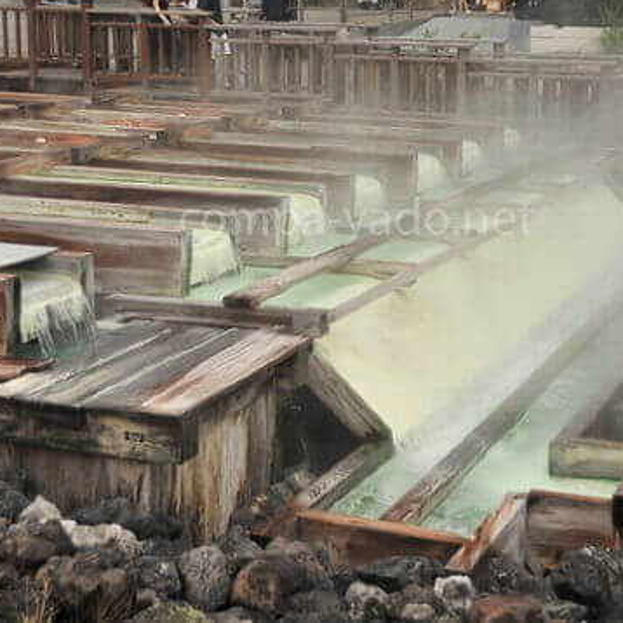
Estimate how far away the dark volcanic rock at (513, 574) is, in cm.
383.5
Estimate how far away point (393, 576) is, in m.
3.812
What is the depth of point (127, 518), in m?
4.109
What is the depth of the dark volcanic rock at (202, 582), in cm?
378.1
